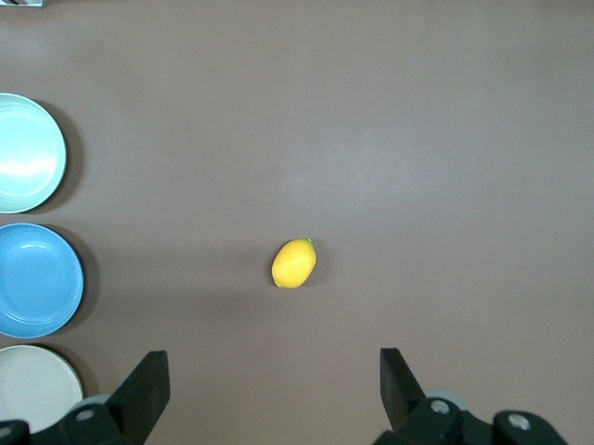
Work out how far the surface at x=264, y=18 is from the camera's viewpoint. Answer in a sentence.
The image puts the surface at x=264, y=18 at a depth of 609 mm.

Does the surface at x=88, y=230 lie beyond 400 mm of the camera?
Yes.

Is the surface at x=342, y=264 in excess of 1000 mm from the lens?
No.

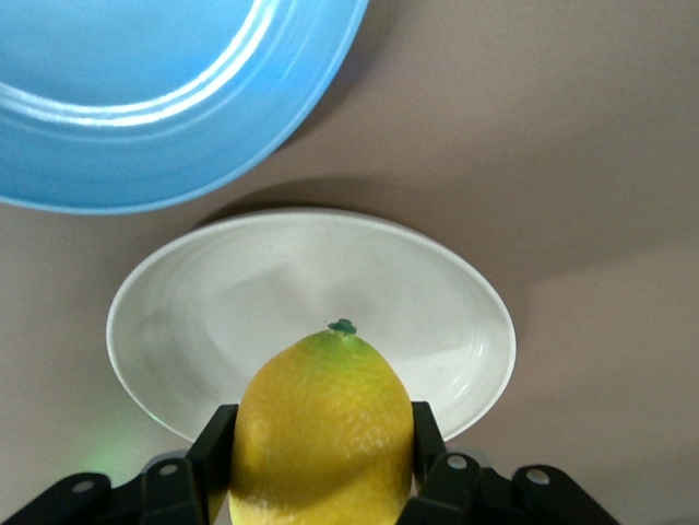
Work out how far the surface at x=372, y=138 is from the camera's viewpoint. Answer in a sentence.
The image puts the surface at x=372, y=138 at a depth of 160 mm.

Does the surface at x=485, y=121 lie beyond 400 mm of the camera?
No.

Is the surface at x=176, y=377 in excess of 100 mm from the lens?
Yes.

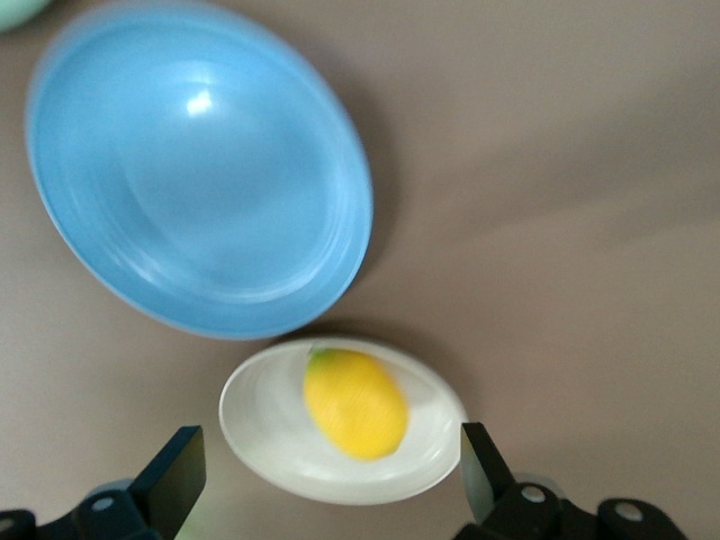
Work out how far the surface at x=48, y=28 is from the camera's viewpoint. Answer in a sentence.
The image puts the surface at x=48, y=28 at a depth of 233 mm.

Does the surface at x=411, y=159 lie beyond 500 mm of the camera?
No.

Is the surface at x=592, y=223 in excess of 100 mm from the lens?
Yes.

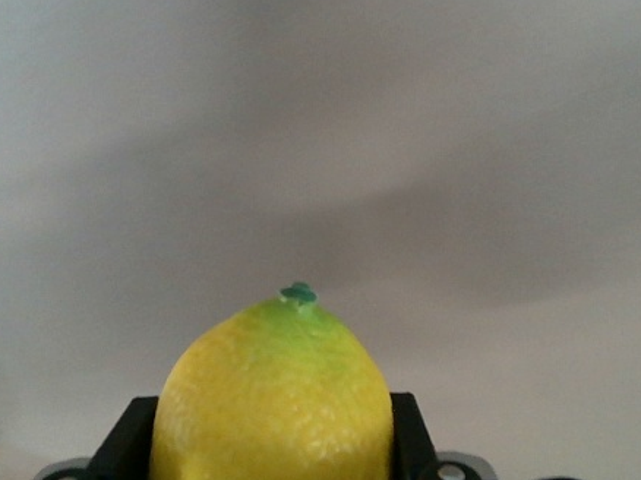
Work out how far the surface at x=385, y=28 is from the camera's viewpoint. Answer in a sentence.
The image puts the surface at x=385, y=28 at a depth of 177 mm.

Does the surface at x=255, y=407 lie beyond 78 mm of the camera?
Yes.

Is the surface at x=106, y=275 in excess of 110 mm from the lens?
Yes.

